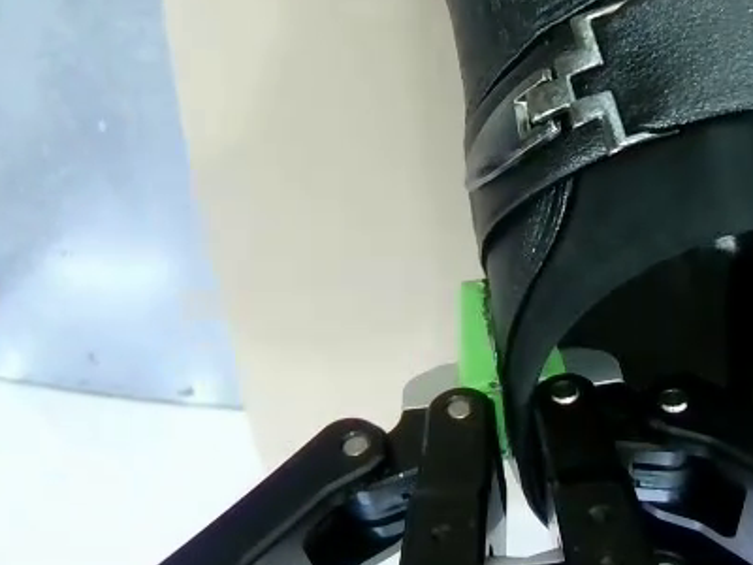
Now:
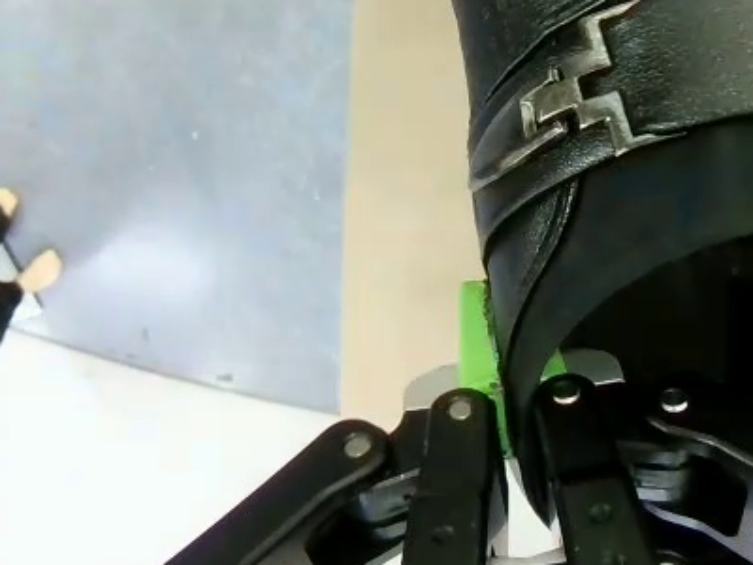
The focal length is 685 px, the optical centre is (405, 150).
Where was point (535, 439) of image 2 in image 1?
on the gripper
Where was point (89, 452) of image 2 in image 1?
[64, 492]
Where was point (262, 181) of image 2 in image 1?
[184, 167]
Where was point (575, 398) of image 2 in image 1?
on the gripper
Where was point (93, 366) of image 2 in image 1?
[46, 400]
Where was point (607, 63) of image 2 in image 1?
moved
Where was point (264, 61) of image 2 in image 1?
[164, 29]
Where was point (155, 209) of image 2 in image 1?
[75, 219]
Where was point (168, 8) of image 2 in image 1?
out of view
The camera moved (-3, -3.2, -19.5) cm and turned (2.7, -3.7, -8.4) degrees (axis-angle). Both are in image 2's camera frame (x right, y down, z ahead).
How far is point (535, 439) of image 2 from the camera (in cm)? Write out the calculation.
In image 1: it moves with the camera, so can't triangulate
Depth: about 11.0 cm
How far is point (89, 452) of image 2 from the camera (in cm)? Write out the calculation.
In image 1: (64, 492)
Lens distortion: too large to triangulate
Depth: about 192.9 cm
